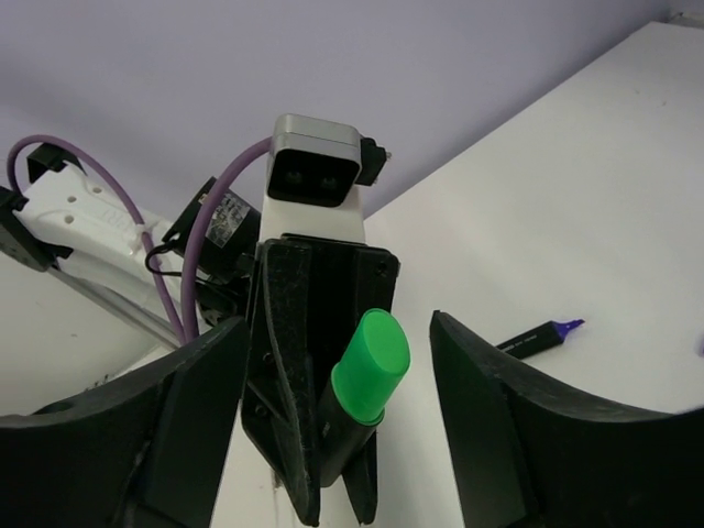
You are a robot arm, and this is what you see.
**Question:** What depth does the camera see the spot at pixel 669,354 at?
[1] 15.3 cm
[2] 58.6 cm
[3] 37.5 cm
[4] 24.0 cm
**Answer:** [3]

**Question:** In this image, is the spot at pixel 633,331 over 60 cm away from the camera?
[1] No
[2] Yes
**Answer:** [1]

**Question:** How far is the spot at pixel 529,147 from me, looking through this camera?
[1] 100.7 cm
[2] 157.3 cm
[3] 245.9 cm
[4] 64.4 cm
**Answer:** [4]

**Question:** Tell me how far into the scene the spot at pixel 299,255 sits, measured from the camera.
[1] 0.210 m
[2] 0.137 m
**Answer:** [1]

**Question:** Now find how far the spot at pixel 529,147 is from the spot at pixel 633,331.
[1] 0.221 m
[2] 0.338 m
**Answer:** [2]

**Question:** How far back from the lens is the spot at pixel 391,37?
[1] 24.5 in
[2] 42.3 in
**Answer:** [1]

